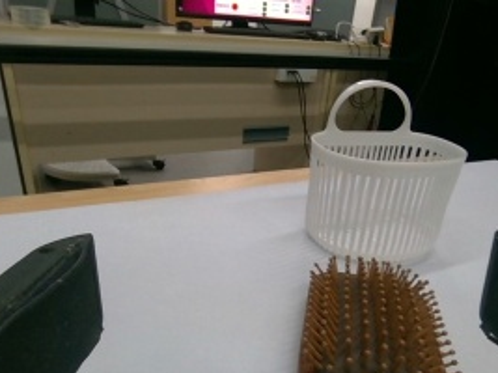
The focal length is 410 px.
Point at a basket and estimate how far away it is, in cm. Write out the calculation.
Pixel: (383, 183)
Opposite edges: (310, 149), (448, 200)
Size in pixels = √((448 − 310)² + (200 − 149)²) = 147 px
Actual size ≈ 12.3 cm
Distance = focal length × actual size ÷ size in pixels = 410 × 12.3 ÷ 147 = 34.3 cm
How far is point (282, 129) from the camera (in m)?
1.676
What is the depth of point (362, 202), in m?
0.325
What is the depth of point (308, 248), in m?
0.369
